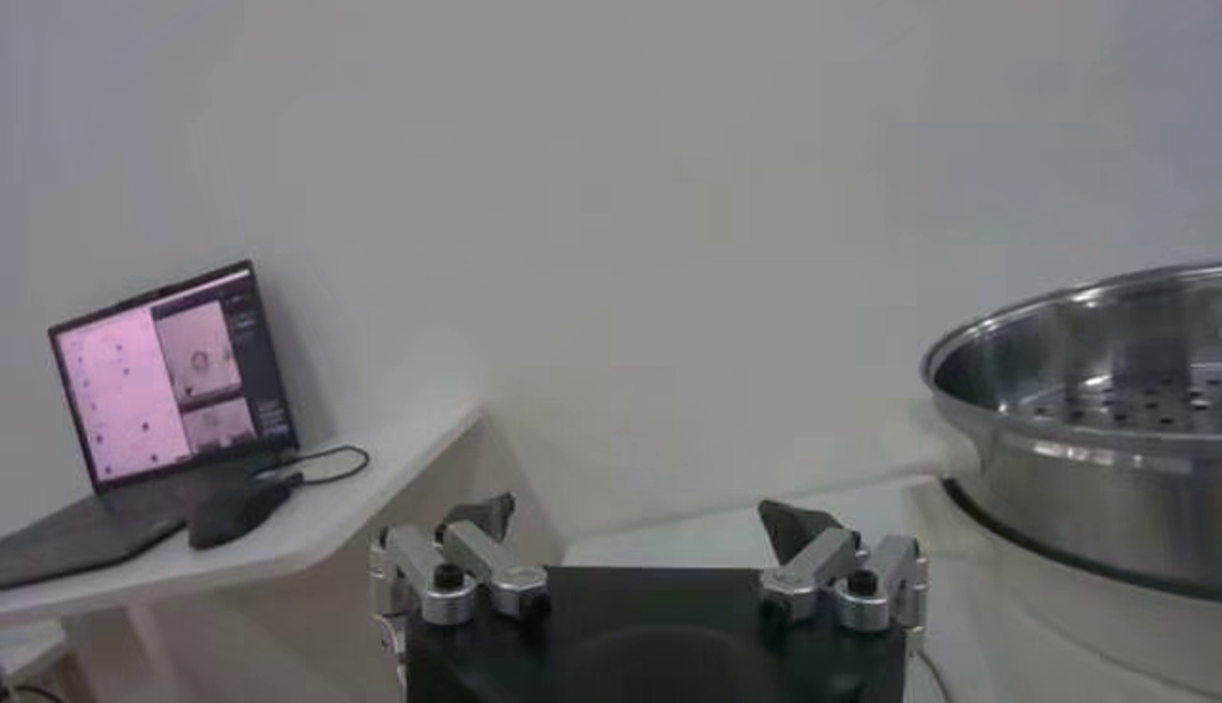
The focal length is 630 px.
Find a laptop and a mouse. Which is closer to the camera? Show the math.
Laptop: pixel (167, 360), depth ~ 84.9 cm
Mouse: pixel (239, 507), depth ~ 56.3 cm
Depths: 56.3 < 84.9
Closer to the camera: mouse
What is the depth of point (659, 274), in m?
0.735
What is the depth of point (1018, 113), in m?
0.632
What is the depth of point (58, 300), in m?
0.912
